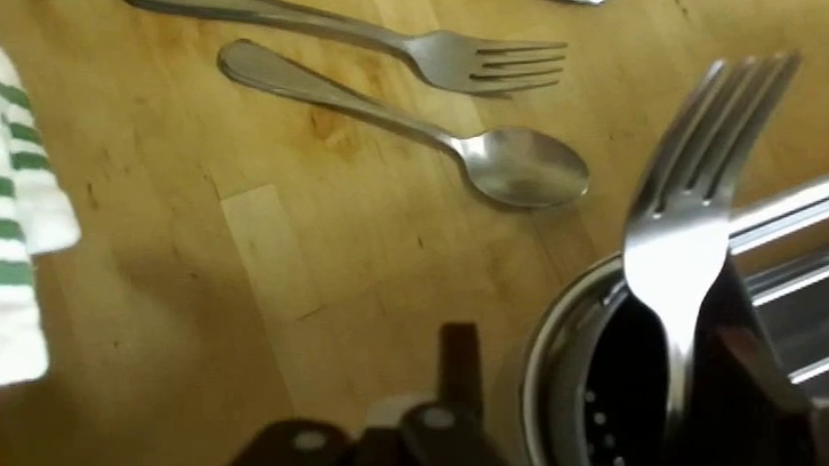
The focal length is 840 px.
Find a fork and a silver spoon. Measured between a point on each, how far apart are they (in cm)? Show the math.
Fork: pixel (467, 64), depth ≈ 37.1 cm
Silver spoon: pixel (528, 173), depth ≈ 34.8 cm
Difference across the image ≈ 5.7 cm
Depth difference = 37.1 - 34.8 = 2.3 cm
Straight-line distance = √(difference across the image² + depth difference²) = √(5.7² + 2.3²) = 6.1 cm
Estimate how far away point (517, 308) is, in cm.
35.2
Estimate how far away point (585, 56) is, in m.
0.379
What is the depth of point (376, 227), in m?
0.356
